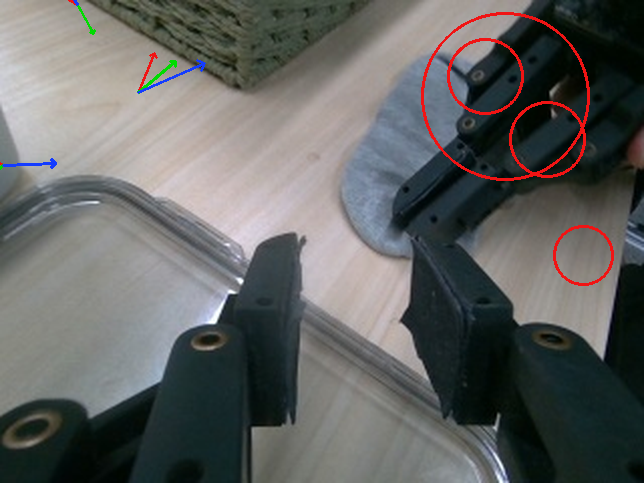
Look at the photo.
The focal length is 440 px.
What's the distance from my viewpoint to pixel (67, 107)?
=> The picture puts pixel (67, 107) at a depth of 19.1 centimetres.
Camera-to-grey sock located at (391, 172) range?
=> From the viewpoint of this photo, the grey sock located at (391, 172) is 20.8 centimetres away.
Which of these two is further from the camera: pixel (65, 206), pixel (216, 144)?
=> Ranking pixel (65, 206) and pixel (216, 144) by depth, the farther comes out as pixel (216, 144).
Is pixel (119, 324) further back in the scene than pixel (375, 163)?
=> no
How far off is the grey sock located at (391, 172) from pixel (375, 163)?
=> The grey sock located at (391, 172) lies at a distance from pixel (375, 163) of about 0.9 centimetres.
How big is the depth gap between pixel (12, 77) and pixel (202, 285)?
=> From the viewpoint, pixel (12, 77) is farther than pixel (202, 285) by approximately 3.7 centimetres.
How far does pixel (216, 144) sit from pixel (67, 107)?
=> Going straight from pixel (67, 107) to pixel (216, 144) covers 6.7 centimetres.
